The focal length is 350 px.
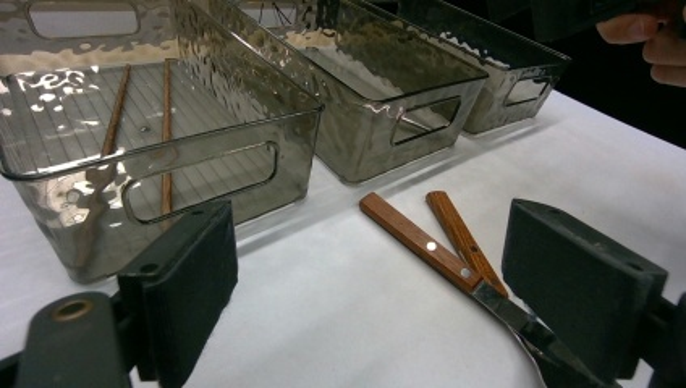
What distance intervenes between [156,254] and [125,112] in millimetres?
285

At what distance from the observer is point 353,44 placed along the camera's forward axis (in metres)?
0.453

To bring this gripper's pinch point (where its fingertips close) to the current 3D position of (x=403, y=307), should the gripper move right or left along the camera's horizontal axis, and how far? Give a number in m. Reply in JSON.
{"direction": "right", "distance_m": 0.026}

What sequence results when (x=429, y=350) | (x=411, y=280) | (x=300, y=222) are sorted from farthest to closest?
(x=300, y=222), (x=411, y=280), (x=429, y=350)

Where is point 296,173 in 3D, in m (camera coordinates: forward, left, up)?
(0.238, 0.031, 0.014)

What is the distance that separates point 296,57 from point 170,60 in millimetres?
191

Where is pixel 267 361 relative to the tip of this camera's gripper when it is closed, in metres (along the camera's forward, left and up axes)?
(0.057, 0.046, -0.074)

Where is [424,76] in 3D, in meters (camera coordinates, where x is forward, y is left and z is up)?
(0.372, -0.087, 0.125)

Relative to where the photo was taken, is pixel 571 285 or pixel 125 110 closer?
pixel 571 285

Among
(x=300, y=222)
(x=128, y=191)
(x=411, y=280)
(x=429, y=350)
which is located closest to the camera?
(x=128, y=191)

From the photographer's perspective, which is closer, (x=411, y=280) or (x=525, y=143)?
(x=411, y=280)

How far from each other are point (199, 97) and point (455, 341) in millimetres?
303

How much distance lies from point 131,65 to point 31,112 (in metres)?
0.113

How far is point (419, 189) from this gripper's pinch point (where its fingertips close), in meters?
0.191

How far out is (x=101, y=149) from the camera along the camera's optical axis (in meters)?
0.260

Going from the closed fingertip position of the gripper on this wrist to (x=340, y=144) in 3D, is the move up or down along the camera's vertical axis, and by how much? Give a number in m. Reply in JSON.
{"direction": "up", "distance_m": 0.046}

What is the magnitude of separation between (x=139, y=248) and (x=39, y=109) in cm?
19.3

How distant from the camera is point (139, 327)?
0.066 m

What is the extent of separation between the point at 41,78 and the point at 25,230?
194mm

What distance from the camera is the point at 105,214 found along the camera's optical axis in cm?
16.3

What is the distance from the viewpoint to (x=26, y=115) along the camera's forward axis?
273 mm

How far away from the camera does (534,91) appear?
40.2 cm

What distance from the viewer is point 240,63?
0.918ft

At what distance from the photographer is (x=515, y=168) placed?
0.351 m

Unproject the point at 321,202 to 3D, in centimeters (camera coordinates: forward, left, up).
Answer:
(26.3, 1.6, -0.6)

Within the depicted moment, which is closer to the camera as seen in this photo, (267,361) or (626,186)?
(267,361)

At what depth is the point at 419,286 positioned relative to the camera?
0.725ft
